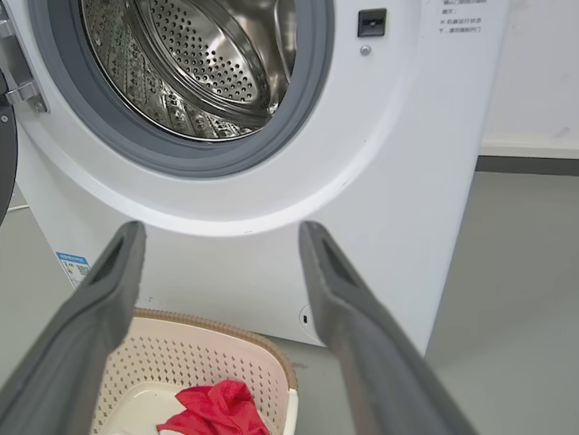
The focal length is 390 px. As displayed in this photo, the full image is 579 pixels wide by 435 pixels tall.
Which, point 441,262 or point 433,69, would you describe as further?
point 441,262

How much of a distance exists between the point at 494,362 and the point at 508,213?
0.39 metres

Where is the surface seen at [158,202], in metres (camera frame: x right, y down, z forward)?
(-0.185, -0.022, 0.529)

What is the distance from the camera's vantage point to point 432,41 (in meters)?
0.34

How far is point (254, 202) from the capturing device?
496mm

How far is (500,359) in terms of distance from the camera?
0.65m

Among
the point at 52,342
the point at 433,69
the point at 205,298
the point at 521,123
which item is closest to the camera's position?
the point at 52,342

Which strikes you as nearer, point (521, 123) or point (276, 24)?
point (276, 24)

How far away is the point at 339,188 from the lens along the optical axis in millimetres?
443

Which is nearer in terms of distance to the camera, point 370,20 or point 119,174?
point 370,20

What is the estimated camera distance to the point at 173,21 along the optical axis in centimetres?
75.1

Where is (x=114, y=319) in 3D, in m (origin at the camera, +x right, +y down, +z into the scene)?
(-0.039, 0.023, 0.081)

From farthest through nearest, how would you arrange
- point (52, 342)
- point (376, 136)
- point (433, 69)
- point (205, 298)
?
point (205, 298), point (376, 136), point (433, 69), point (52, 342)

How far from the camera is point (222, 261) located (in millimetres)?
551

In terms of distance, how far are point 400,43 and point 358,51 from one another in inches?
1.41

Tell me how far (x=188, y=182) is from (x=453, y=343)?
486mm

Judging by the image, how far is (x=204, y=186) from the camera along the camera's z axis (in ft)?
1.63

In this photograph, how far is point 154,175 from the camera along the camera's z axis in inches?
19.89

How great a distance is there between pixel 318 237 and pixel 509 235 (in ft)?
2.86

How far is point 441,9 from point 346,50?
82 millimetres

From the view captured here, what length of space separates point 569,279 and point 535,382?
0.783ft

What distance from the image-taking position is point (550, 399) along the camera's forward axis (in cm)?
59.7

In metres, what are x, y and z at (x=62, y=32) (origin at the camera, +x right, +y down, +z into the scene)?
(-0.273, -0.226, 0.427)
